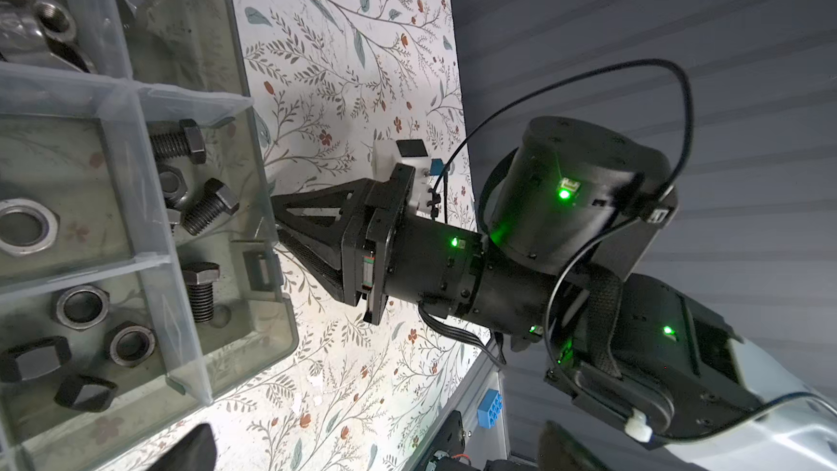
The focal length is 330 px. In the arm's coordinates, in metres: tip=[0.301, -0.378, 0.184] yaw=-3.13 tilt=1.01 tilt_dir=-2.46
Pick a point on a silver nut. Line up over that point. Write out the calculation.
Silver nut: pixel (20, 227)
Spot straight below the gripper: (194, 376)
Gap right in the picture ≈ -0.061 m
Gap up in the picture ≈ 0.069 m
Picture right, in the arm's axes = (cos(yaw), sin(yaw)) = (cos(-3.13), sin(-3.13)) = (-1.000, -0.012)
Picture up, in the arm's axes = (-sin(yaw), cos(yaw)) = (0.012, -1.000)
Move = gap right × picture right + gap up × picture up = -0.061 × (-1.000, -0.012) + 0.069 × (0.012, -1.000) = (0.062, -0.068) m
Goal = tip + move = (0.301, -0.378) + (0.062, -0.068) = (0.363, -0.446) m
Length of the move = √(0.062² + (-0.068)²) = 0.092 m
Lined up to begin with (within 0.02 m)? 0.092 ≥ 0.02, so no
